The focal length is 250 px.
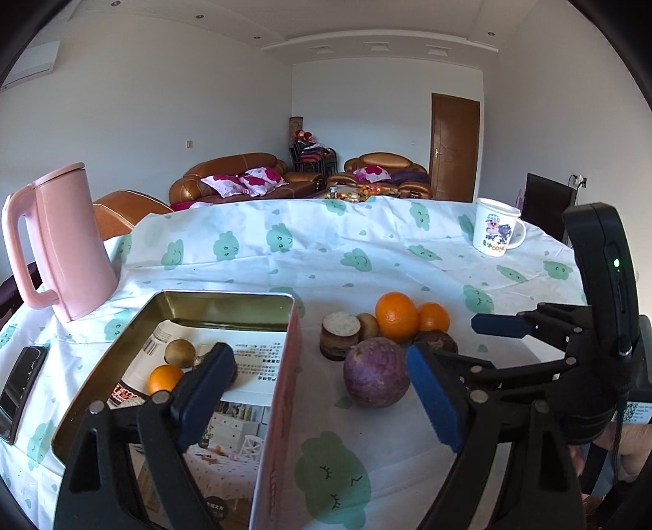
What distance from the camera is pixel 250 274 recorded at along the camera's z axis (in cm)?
33.8

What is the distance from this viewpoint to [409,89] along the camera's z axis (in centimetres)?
312.6

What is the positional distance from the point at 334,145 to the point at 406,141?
1.298 metres

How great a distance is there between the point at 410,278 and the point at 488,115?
443.2 centimetres

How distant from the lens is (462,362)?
0.431ft

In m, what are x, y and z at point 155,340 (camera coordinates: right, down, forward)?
(-0.165, 0.062, 0.207)

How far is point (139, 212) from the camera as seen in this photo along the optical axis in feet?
3.177

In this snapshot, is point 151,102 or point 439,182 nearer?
point 151,102

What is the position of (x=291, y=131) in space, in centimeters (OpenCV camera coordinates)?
(-52.8, -277.9, 410.5)

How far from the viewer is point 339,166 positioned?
424.8cm

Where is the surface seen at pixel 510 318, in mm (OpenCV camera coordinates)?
(152, 31, 152)

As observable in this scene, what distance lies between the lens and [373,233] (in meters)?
0.438

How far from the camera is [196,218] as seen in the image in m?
0.404

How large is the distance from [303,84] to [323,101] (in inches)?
22.63

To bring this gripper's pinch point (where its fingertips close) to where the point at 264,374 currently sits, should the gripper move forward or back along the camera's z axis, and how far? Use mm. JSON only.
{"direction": "forward", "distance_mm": 61}

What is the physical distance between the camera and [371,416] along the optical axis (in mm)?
157

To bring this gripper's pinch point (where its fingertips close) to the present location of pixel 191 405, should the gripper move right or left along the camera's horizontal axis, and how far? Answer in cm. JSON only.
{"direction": "left", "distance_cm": 4.1}

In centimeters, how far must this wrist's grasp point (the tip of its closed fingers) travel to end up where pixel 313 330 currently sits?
11.0

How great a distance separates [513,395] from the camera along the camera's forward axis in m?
0.081

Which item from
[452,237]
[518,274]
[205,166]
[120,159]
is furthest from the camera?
[205,166]

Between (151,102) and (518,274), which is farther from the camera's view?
(151,102)

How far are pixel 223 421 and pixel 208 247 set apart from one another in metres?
0.305

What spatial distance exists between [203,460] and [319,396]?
0.099 metres

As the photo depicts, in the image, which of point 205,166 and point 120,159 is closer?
point 120,159

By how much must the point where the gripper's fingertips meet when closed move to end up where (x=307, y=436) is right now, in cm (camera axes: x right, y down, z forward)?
(-0.8, 7.2, 1.4)

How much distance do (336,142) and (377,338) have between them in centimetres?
461.4

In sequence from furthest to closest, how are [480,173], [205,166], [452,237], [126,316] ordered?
[480,173], [205,166], [452,237], [126,316]
